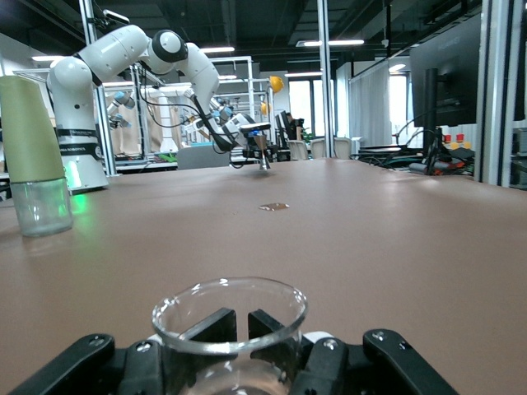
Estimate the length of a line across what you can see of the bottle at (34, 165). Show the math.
Physical span ≈ 23.4 cm
Edges: (15, 76), (49, 234)
Apparent span = √((49 − 15)² + (234 − 76)²) = 162 px
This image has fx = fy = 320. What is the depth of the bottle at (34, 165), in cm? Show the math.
Depth = focal length × physical span ÷ apparent span = 320 × 23.4 ÷ 162 = 46.2 cm
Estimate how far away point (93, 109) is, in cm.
100.1
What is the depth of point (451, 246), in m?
0.325
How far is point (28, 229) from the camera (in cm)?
48.0
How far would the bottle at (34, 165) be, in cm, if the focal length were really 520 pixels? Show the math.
Depth = focal length × physical span ÷ apparent span = 520 × 23.4 ÷ 162 = 75.1 cm
